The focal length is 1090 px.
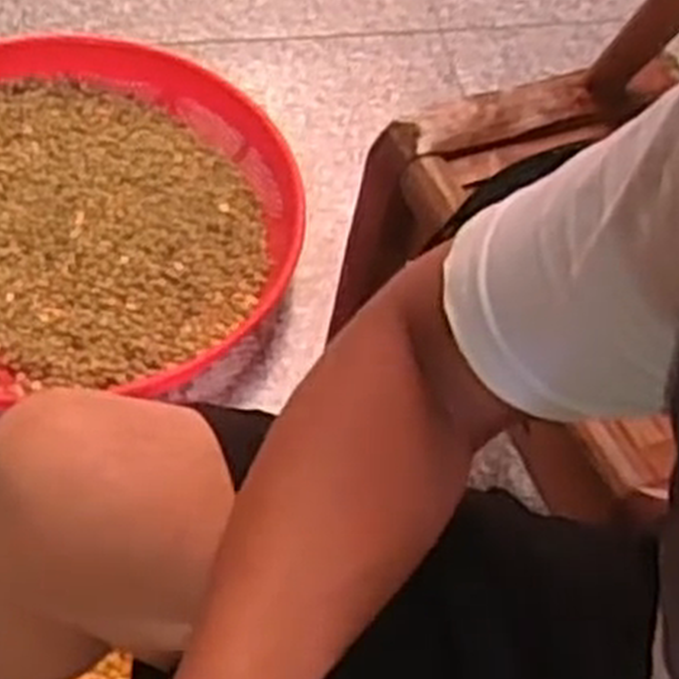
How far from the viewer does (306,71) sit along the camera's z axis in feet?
4.079

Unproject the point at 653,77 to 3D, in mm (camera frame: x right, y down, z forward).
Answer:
(225, -189, 829)

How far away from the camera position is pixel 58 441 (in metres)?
0.444

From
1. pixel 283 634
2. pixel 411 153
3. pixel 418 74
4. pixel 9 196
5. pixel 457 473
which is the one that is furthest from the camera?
pixel 418 74

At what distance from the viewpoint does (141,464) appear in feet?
1.490

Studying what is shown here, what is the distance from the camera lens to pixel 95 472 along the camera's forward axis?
0.444m

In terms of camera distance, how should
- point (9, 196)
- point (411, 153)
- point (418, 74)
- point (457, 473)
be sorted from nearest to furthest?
1. point (457, 473)
2. point (411, 153)
3. point (9, 196)
4. point (418, 74)

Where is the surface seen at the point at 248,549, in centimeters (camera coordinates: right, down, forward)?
(-3.5, 7.9, 41.1)

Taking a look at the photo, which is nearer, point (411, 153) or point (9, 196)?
point (411, 153)

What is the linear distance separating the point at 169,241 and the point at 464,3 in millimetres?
511

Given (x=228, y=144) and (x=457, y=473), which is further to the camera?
(x=228, y=144)

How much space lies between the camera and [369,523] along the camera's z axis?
0.418 metres

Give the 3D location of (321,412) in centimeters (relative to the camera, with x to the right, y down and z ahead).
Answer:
(-0.8, 2.9, 43.7)

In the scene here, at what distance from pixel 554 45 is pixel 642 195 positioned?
3.312 ft

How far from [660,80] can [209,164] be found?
47.1 cm

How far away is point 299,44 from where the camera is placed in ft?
4.188

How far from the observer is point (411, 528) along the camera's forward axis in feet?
1.399

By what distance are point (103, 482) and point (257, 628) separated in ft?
0.320

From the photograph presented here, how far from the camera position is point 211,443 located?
47.4cm

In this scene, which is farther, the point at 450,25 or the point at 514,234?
the point at 450,25

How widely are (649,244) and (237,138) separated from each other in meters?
0.830

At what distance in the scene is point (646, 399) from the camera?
38.9cm

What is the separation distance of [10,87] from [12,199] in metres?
0.148
